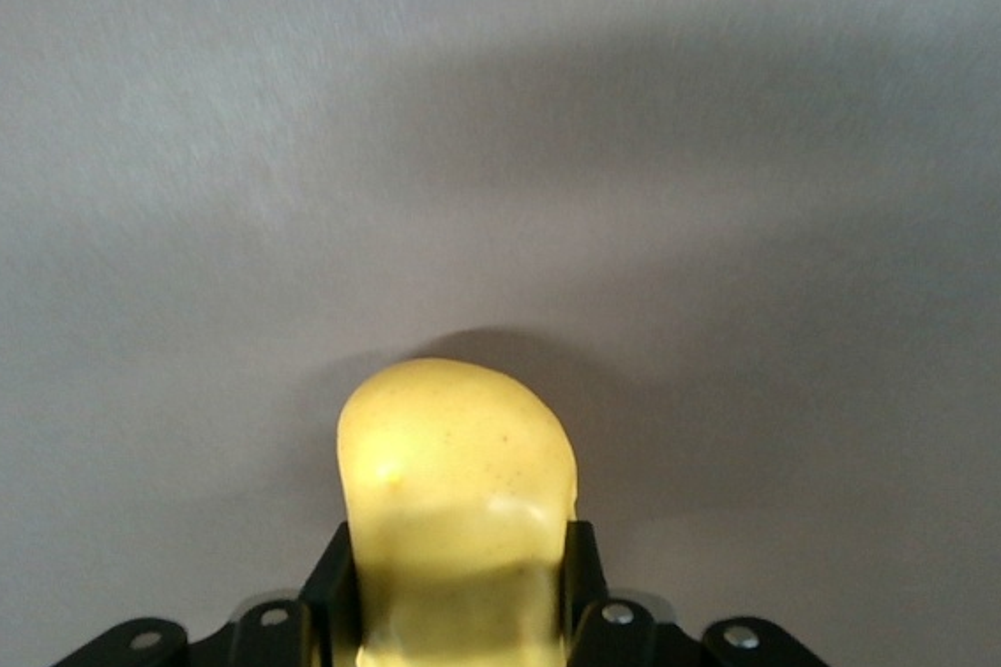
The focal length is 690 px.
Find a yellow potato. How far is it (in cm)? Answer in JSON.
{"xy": [452, 500], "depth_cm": 14.3}
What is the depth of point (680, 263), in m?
0.17
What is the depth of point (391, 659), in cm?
14.7
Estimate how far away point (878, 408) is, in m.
0.18
